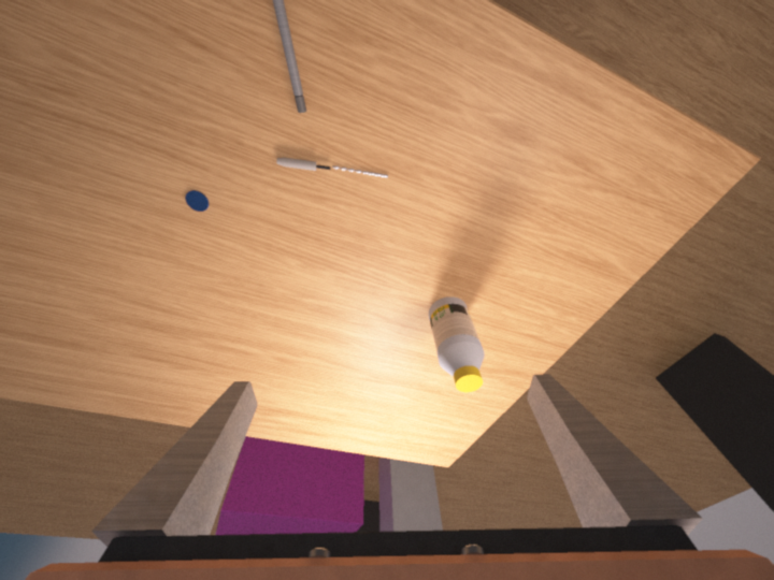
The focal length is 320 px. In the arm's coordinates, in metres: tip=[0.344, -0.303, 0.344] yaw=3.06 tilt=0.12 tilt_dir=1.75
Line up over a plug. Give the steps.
Plug: at (300, 163)
Going straight down, the gripper lands at: (378, 181)
Offset right in the image ≈ -0.076 m
Offset up in the image ≈ 0.023 m
Image right, in the arm's axes = (cos(yaw), sin(yaw)) = (cos(3.06), sin(3.06)) = (-0.997, 0.082)
Image up, in the arm's axes = (-sin(yaw), cos(yaw)) = (-0.082, -0.997)
Move = offset right × image right + offset up × image up = -0.076 × (-0.997, 0.082) + 0.023 × (-0.082, -0.997) = (0.074, -0.029) m
Target = tip + move = (0.344, -0.303) + (0.074, -0.029) = (0.418, -0.332) m
Length of the move = √(0.074² + (-0.029)²) = 0.079 m
Lined up to begin with (within 0.02 m)? 0.079 ≥ 0.02, so no
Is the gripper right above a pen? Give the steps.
Pen: at (289, 54)
Going straight down, the gripper lands at: (378, 181)
Offset right in the image ≈ -0.068 m
Offset up in the image ≈ 0.110 m
Image right, in the arm's axes = (cos(yaw), sin(yaw)) = (cos(3.06), sin(3.06)) = (-0.997, 0.082)
Image up, in the arm's axes = (-sin(yaw), cos(yaw)) = (-0.082, -0.997)
Move = offset right × image right + offset up × image up = -0.068 × (-0.997, 0.082) + 0.110 × (-0.082, -0.997) = (0.059, -0.115) m
Target = tip + move = (0.344, -0.303) + (0.059, -0.115) = (0.403, -0.418) m
Length of the move = √(0.059² + (-0.115)²) = 0.129 m
Lined up (within 0.02 m)? 0.129 ≥ 0.02, so no
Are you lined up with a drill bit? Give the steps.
Drill bit: at (363, 172)
Going straight down, the gripper lands at: (378, 181)
Offset right in the image ≈ -0.014 m
Offset up in the image ≈ 0.011 m
Image right, in the arm's axes = (cos(yaw), sin(yaw)) = (cos(3.06), sin(3.06)) = (-0.997, 0.082)
Image up, in the arm's axes = (-sin(yaw), cos(yaw)) = (-0.082, -0.997)
Move = offset right × image right + offset up × image up = -0.014 × (-0.997, 0.082) + 0.011 × (-0.082, -0.997) = (0.013, -0.012) m
Target = tip + move = (0.344, -0.303) + (0.013, -0.012) = (0.357, -0.315) m
Length of the move = √(0.013² + (-0.012)²) = 0.018 m
Lined up (within 0.02 m)? 0.018 < 0.02, so yes
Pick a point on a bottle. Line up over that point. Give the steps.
Bottle: at (457, 343)
Going straight down, the gripper lands at: (378, 181)
Offset right in the image ≈ 0.082 m
Offset up in the image ≈ -0.160 m
Image right, in the arm's axes = (cos(yaw), sin(yaw)) = (cos(3.06), sin(3.06)) = (-0.997, 0.082)
Image up, in the arm's axes = (-sin(yaw), cos(yaw)) = (-0.082, -0.997)
Move = offset right × image right + offset up × image up = 0.082 × (-0.997, 0.082) + (-0.160) × (-0.082, -0.997) = (-0.069, 0.166) m
Target = tip + move = (0.344, -0.303) + (-0.069, 0.166) = (0.275, -0.137) m
Length of the move = √((-0.069)² + 0.166²) = 0.180 m
Lined up to begin with (within 0.02 m)? 0.180 ≥ 0.02, so no
